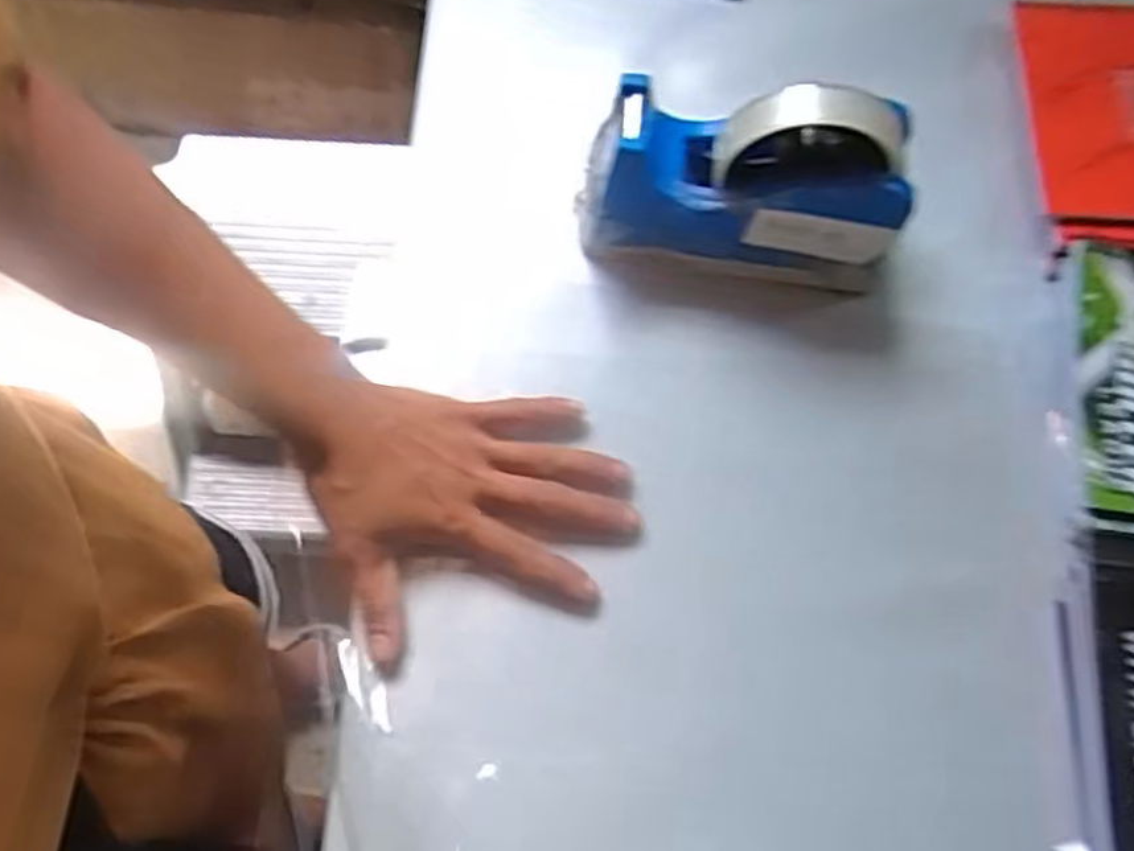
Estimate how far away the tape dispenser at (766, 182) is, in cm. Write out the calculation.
Endpoints: (589, 152), (914, 198)
Physical size ≈ 16.4 cm
Size in the image = √((914 − 589)² + (198 − 152)²) = 328 px
Focal length ≈ 890 px
Depth = focal length × physical size ÷ size in the image = 890 × 16.4 ÷ 328 = 44.5 cm
